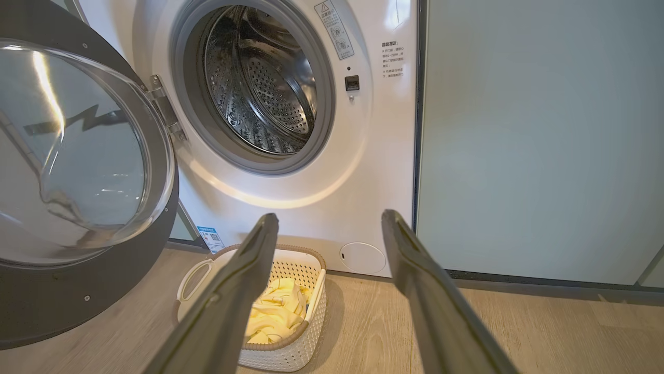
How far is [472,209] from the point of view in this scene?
0.457 meters

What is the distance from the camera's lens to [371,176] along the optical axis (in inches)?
18.72

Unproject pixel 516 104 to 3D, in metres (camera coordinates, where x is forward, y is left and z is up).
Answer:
(0.349, -0.257, 0.113)

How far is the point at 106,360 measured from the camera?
57.4 cm

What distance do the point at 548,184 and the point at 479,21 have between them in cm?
27.2

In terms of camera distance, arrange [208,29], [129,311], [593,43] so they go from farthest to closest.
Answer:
[129,311]
[208,29]
[593,43]

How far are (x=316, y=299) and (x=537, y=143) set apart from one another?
43.4 centimetres

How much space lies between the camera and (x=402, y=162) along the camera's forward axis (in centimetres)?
44.2

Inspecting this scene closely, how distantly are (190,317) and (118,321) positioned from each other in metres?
0.867

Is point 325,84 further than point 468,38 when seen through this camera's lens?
Yes

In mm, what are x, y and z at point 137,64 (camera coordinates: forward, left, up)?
(494, 387, 242)

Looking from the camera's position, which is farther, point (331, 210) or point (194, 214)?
point (194, 214)

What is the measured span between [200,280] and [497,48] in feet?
2.215

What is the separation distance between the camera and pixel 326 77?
412 mm

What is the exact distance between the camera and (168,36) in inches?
17.72

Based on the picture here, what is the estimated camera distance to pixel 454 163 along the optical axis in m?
0.420

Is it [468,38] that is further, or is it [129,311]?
[129,311]

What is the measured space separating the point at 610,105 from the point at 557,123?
0.063m

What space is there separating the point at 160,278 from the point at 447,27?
95.8 cm

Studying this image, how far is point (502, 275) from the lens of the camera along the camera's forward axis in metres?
0.530

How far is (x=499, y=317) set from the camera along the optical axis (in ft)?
1.752

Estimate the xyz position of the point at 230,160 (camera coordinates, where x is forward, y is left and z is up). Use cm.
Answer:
(57.3, 22.7, 5.6)

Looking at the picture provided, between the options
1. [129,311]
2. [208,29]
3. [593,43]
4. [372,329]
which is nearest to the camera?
[593,43]
